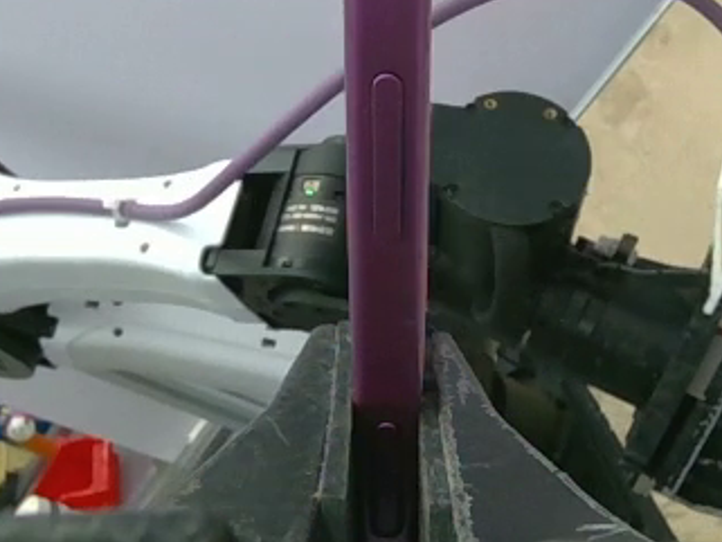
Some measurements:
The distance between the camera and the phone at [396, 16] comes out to 9 cm.
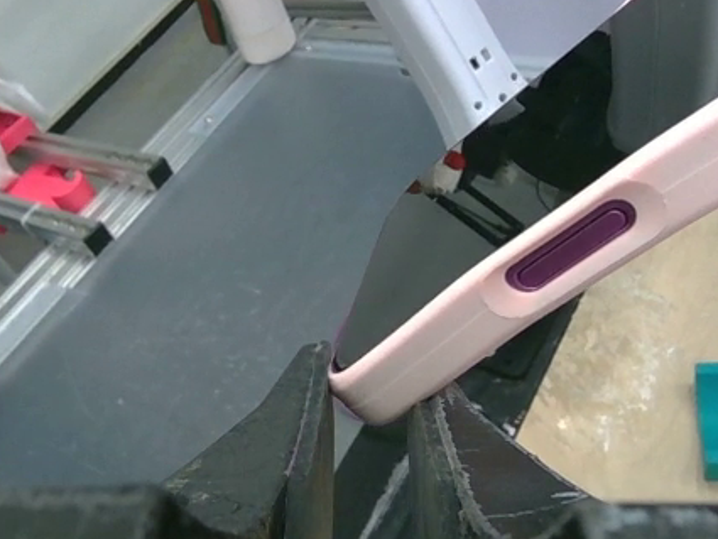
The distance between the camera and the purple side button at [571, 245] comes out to 10 cm.
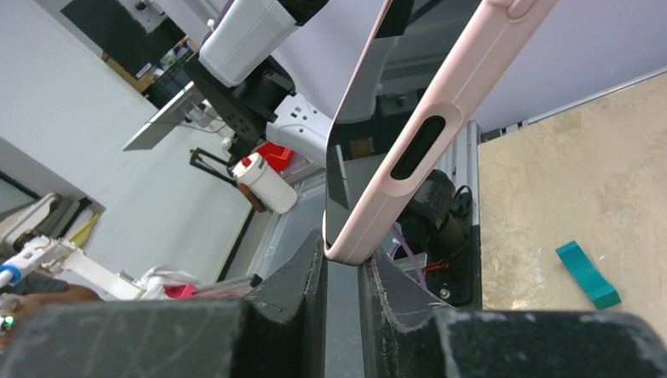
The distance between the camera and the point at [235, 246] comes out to 301 cm.
